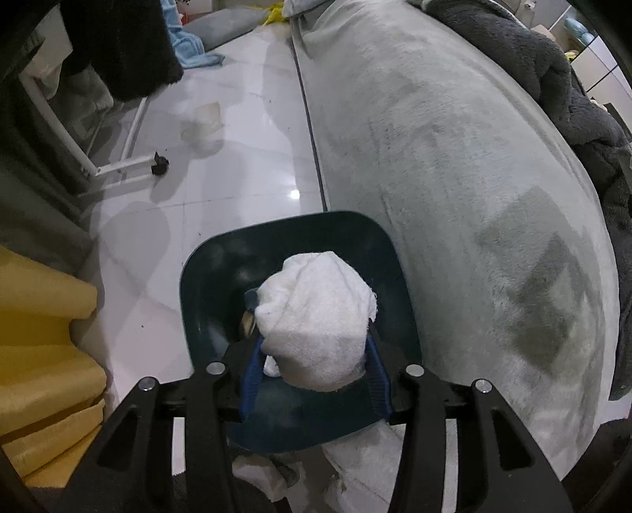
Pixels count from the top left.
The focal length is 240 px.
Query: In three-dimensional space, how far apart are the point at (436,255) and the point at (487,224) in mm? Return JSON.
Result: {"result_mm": 57}
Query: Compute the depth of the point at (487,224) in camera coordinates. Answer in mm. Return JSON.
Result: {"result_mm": 147}
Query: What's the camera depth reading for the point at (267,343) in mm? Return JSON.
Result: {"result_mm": 95}
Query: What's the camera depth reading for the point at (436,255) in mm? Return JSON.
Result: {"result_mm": 195}
